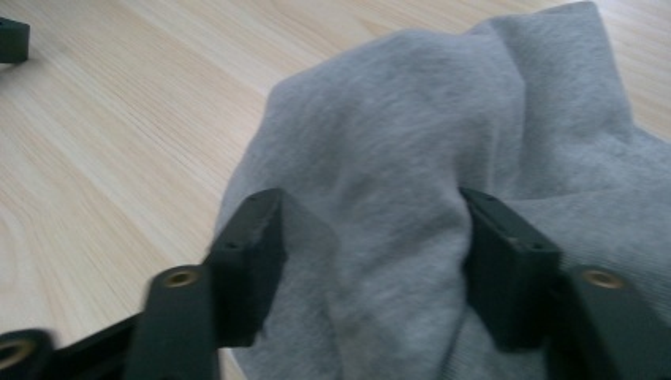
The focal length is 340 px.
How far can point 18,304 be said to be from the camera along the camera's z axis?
13.3cm

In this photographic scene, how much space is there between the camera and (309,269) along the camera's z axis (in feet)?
0.327

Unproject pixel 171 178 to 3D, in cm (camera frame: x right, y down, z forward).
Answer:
(-7.2, -0.6, 15.1)

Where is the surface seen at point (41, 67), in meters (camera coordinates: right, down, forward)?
(-0.160, -0.068, 0.187)

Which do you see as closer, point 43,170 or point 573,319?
point 573,319

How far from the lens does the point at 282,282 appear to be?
0.328 ft

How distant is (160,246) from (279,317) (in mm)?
70

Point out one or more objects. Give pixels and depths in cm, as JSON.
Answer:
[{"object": "cloth", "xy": [442, 102], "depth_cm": 10.1}]

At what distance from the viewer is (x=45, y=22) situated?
0.202 metres

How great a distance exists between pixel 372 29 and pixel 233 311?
16.1cm

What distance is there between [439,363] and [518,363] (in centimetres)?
1.8

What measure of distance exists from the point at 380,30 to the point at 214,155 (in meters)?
0.107

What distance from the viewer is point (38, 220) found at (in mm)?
148

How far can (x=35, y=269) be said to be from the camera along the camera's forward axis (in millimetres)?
139

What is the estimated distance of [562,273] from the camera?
0.068 meters

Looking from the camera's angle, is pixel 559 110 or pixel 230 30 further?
pixel 230 30

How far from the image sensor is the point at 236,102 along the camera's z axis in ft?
0.547

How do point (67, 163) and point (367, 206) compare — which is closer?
point (367, 206)
